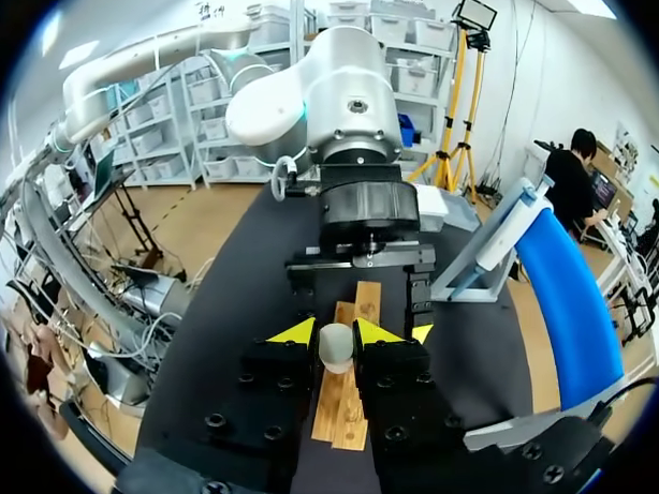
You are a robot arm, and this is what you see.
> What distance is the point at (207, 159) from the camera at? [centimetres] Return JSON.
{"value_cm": 217.3}
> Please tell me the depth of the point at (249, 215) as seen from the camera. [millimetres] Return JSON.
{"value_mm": 607}
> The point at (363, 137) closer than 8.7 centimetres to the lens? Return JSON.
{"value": false}
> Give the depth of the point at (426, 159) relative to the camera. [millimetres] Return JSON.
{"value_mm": 1984}
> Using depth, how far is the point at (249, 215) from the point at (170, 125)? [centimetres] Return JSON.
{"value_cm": 299.1}
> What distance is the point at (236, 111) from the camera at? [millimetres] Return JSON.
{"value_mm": 217}
